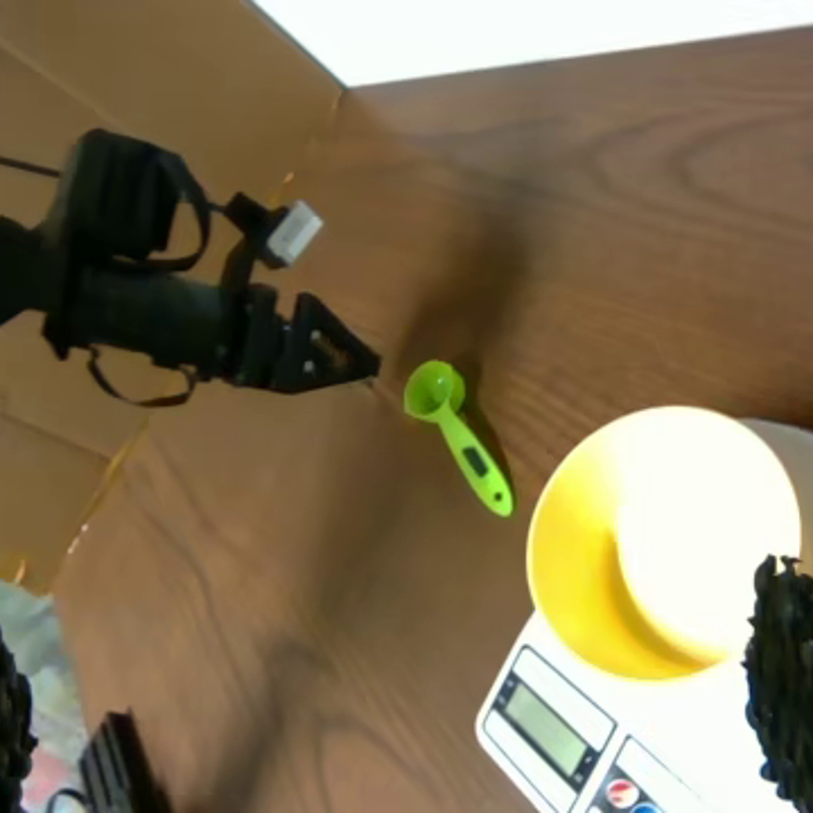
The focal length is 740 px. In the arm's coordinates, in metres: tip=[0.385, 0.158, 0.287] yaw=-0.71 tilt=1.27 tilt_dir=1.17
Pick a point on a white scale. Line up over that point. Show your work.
White scale: pixel (608, 744)
Going straight down, the gripper lands: right of the image
Gap right in the image: about -0.103 m
Gap up in the image: about 0.068 m
Image right, in the arm's axes = (cos(yaw), sin(yaw)) = (cos(-0.71), sin(-0.71)) = (0.758, -0.652)
Image up, in the arm's axes = (-sin(yaw), cos(yaw)) = (0.652, 0.758)
Move = gap right * image right + gap up * image up = -0.103 * (0.758, -0.652) + 0.068 * (0.652, 0.758) = (-0.034, 0.119) m
Target = tip + move = (0.385, 0.158) + (-0.034, 0.119) = (0.351, 0.277) m
Distance to move = sqrt((-0.034)^2 + 0.119^2) = 0.124 m
Lined up already (within 0.02 m)? 0.124 >= 0.02, so no
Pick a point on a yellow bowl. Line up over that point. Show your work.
Yellow bowl: pixel (665, 516)
Going straight down, the gripper lands: right of the image
Gap right in the image: about -0.037 m
Gap up in the image: about 0.150 m
Image right, in the arm's axes = (cos(yaw), sin(yaw)) = (cos(-0.71), sin(-0.71)) = (0.758, -0.652)
Image up, in the arm's axes = (-sin(yaw), cos(yaw)) = (0.652, 0.758)
Move = gap right * image right + gap up * image up = -0.037 * (0.758, -0.652) + 0.150 * (0.652, 0.758) = (0.070, 0.138) m
Target = tip + move = (0.385, 0.158) + (0.070, 0.138) = (0.455, 0.296) m
Distance to move = sqrt(0.070^2 + 0.138^2) = 0.155 m
Lined up already (within 0.02 m)? 0.155 >= 0.02, so no
